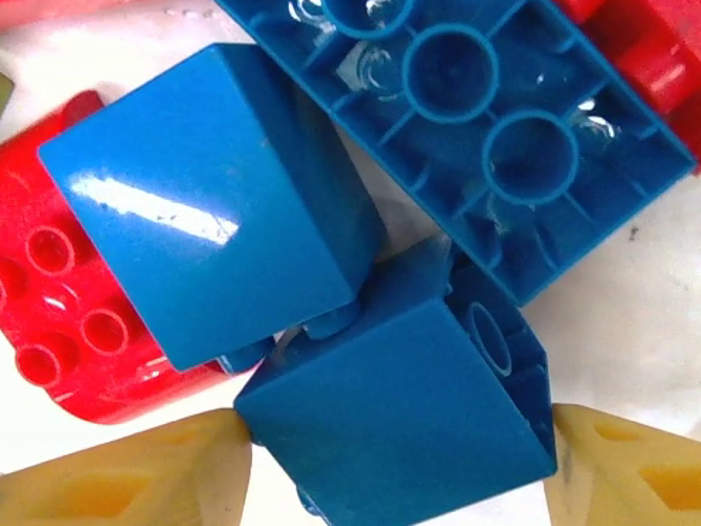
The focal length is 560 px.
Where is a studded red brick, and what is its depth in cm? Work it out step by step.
Location: (37, 304)
Opposite edges: (6, 141), (130, 418)
Apparent size = sqrt((130 - 6)^2 + (418 - 141)^2) = 303 px
Physical size: about 5.8 cm
Depth = focal length * physical size / apparent size = 560 * 5.8 / 303 = 10.7 cm
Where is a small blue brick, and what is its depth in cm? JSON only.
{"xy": [398, 437], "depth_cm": 8.3}
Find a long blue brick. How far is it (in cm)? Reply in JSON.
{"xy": [448, 75], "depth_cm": 7.5}
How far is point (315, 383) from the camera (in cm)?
8.2
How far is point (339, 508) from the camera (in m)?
0.09
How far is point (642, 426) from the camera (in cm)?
8.0
